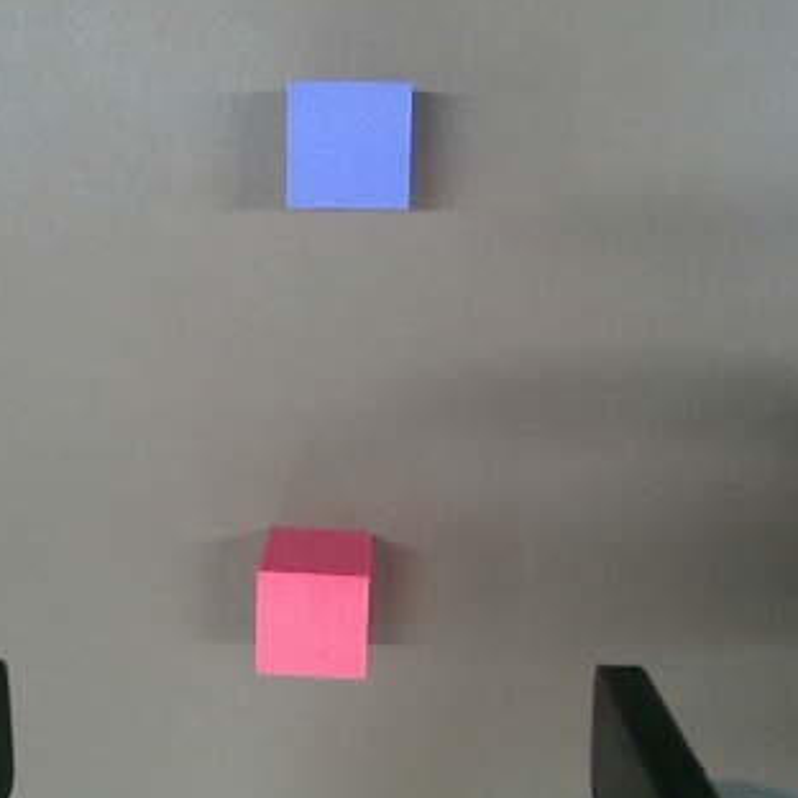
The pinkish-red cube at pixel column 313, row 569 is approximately 6 cm in width.
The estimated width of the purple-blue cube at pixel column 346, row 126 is 6 cm.
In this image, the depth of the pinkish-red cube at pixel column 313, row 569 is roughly 54 cm.
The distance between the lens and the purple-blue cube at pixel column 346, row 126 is 48 cm.
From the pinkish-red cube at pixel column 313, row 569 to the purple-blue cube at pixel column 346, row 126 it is 24 cm.
